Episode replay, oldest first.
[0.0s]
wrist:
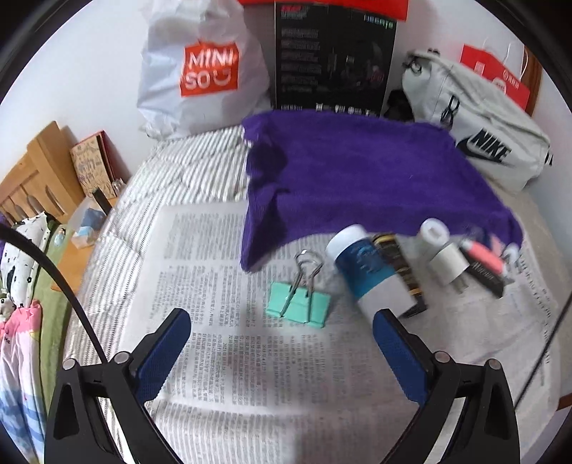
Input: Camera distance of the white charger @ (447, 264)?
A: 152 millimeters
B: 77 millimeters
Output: A: 152 millimeters
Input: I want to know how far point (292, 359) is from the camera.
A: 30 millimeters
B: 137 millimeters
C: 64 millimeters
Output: B: 137 millimeters
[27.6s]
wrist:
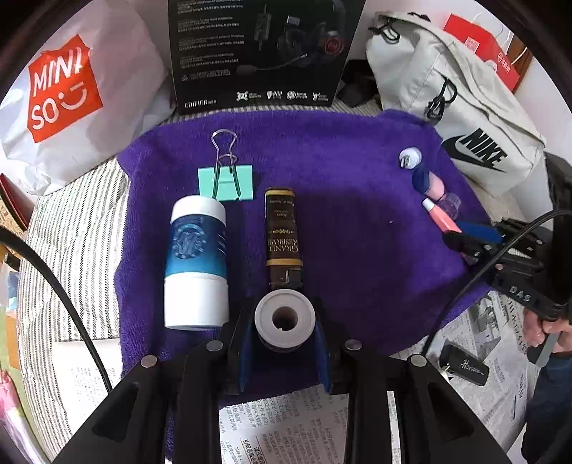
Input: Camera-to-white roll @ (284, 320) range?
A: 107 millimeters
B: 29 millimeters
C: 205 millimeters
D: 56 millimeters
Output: A: 107 millimeters
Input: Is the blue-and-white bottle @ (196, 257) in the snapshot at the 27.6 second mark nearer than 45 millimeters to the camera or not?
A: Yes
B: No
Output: B: No
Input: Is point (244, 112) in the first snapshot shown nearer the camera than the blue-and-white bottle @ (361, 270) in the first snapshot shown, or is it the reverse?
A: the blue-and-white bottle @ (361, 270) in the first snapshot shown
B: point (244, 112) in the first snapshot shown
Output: A: the blue-and-white bottle @ (361, 270) in the first snapshot shown
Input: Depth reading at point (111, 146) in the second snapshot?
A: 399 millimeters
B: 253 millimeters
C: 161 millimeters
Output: C: 161 millimeters
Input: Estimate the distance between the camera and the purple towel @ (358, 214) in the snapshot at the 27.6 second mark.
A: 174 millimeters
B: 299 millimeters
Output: A: 174 millimeters
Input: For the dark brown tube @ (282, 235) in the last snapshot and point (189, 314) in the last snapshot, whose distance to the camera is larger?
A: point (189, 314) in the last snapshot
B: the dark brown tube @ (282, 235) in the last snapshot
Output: B: the dark brown tube @ (282, 235) in the last snapshot
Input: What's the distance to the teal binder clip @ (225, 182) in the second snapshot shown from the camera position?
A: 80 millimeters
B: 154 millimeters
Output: B: 154 millimeters
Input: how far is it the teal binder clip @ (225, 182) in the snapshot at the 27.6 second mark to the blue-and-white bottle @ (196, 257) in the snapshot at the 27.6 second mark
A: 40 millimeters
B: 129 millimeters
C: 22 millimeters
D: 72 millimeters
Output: D: 72 millimeters
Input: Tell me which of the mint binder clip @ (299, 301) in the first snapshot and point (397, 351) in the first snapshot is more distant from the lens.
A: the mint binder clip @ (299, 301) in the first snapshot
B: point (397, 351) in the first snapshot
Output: A: the mint binder clip @ (299, 301) in the first snapshot
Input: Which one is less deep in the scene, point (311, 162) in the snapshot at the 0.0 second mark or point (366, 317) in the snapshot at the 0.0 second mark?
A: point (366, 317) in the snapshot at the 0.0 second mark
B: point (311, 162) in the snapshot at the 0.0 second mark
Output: A: point (366, 317) in the snapshot at the 0.0 second mark
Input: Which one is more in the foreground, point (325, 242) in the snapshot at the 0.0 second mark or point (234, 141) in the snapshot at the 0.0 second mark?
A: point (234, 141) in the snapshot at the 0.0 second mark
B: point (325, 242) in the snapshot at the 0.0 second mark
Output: B: point (325, 242) in the snapshot at the 0.0 second mark
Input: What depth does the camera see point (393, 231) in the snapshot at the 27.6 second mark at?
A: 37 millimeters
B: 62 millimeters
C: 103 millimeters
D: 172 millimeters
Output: D: 172 millimeters
